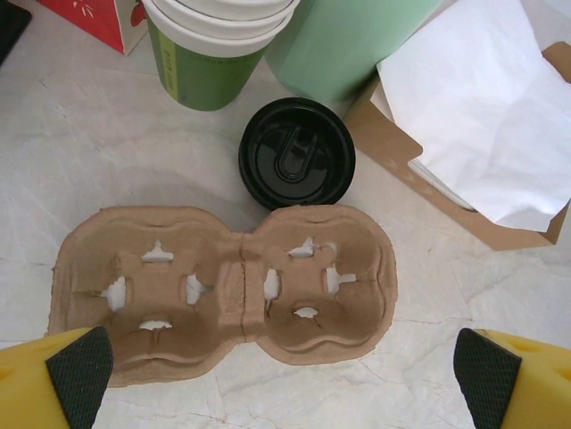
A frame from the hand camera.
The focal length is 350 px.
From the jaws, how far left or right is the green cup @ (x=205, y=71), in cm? Taken left-right from the claw, the green cup @ (x=205, y=71) is located 4.5 centimeters to the left.
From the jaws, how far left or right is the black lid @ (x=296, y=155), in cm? To be in line with the black lid @ (x=296, y=155), the fingertips should slide 1.3 centimeters to the right.
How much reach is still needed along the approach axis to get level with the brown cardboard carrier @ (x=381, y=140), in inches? Counting only the direction the gripper points, the brown cardboard carrier @ (x=381, y=140) is ahead of the jaw tips by 8.9 inches.
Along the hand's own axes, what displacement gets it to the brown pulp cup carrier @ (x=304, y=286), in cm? Measured from the fingertips in the gripper's own frame, the brown pulp cup carrier @ (x=304, y=286) lies 1.9 centimeters to the right, 10.1 centimeters down and 15.9 centimeters forward.
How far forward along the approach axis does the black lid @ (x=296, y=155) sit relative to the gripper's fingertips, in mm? Only counting the approach direction, the black lid @ (x=296, y=155) is forward of the fingertip plane by 206 millimeters.
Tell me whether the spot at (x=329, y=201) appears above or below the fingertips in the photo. In the photo, the spot at (x=329, y=201) is above the fingertips.
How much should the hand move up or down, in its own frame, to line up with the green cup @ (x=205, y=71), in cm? The gripper's vertical error to the green cup @ (x=205, y=71), expressed in its own frame, is 5.8 centimeters up.
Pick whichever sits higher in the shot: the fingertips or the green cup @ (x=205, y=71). The green cup @ (x=205, y=71) is higher in the shot.
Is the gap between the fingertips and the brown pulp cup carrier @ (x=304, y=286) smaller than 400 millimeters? yes
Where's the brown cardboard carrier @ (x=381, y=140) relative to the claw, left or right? Relative to my fingers, the brown cardboard carrier @ (x=381, y=140) is on my right.
